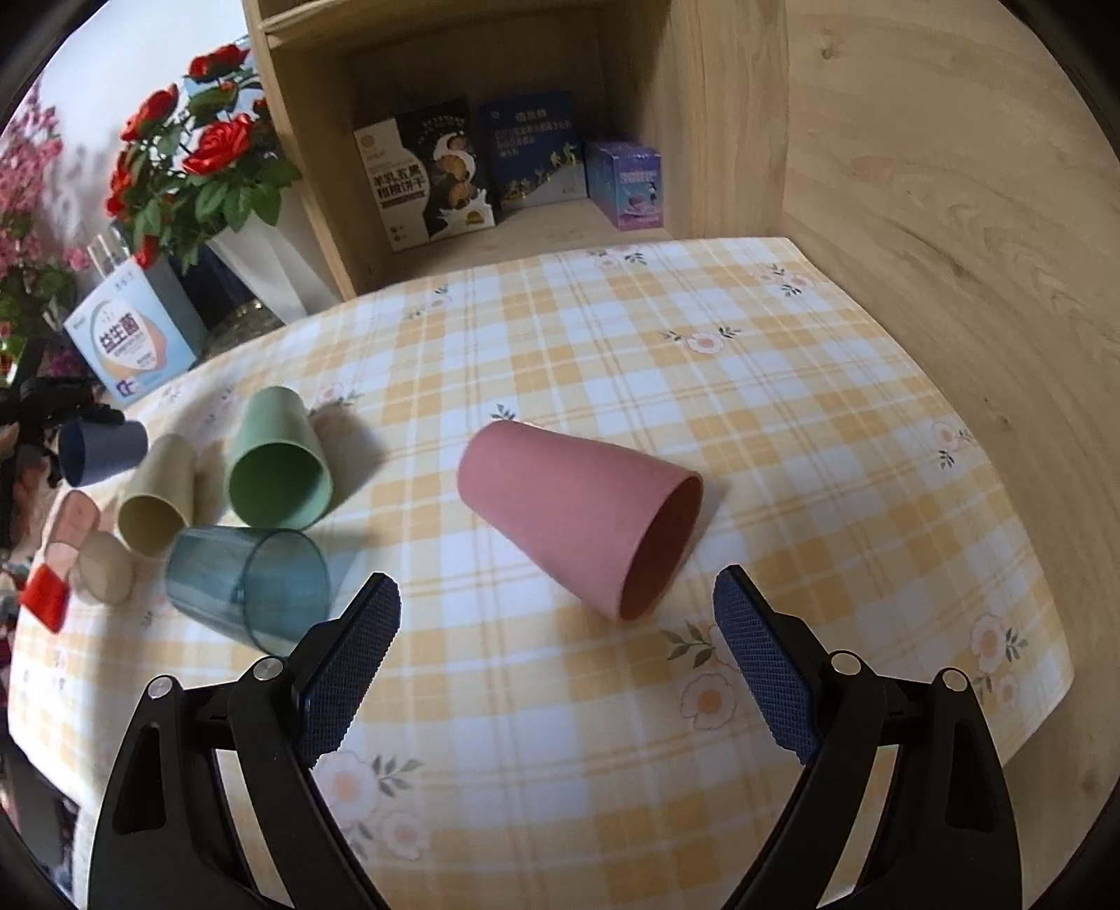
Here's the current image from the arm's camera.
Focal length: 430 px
Query: Find a wooden shelf. Give the pixel, then the depth in inches.
Result: (701, 141), 13.9 inches
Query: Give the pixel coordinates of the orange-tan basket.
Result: Not in frame.
Query: Where in the image do you see a pink cup, and how far from the camera (in inches)?
Result: (582, 512), 6.3 inches
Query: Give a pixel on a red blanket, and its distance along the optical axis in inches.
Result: Red blanket not found.
